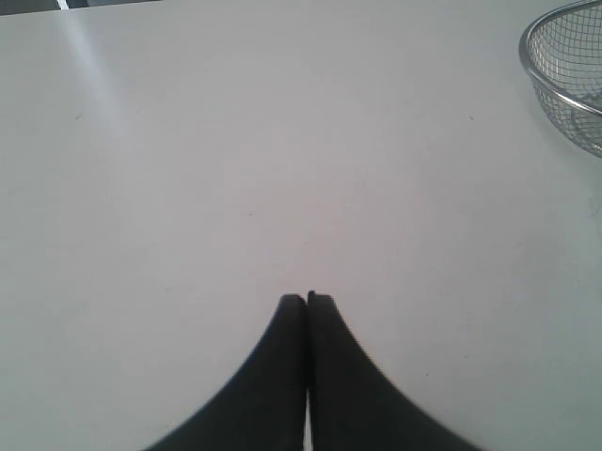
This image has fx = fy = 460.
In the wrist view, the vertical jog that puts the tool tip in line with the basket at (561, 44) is 6 centimeters up.
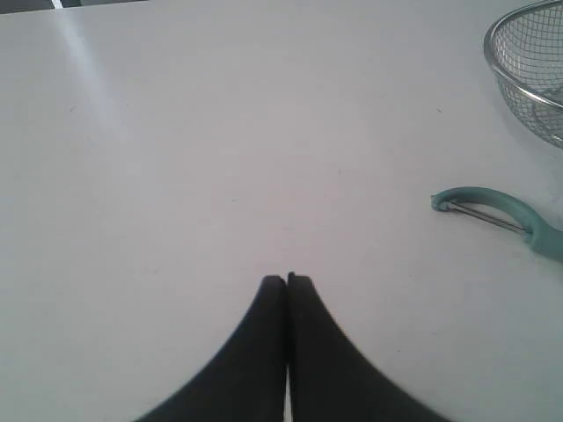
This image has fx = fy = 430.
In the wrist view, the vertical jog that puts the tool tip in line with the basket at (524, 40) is 6 centimeters up.
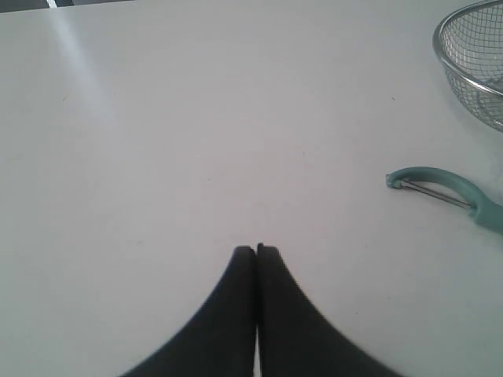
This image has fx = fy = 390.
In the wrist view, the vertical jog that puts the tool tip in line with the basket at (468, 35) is 6 centimeters up.
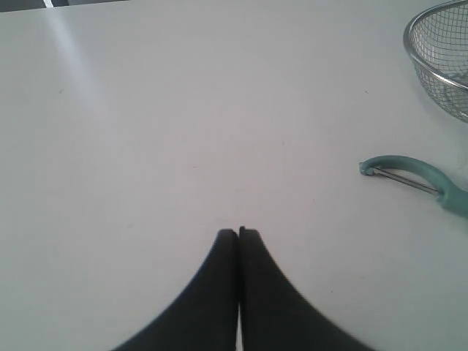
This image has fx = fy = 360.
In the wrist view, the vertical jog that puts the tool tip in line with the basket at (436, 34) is 6 centimeters up.
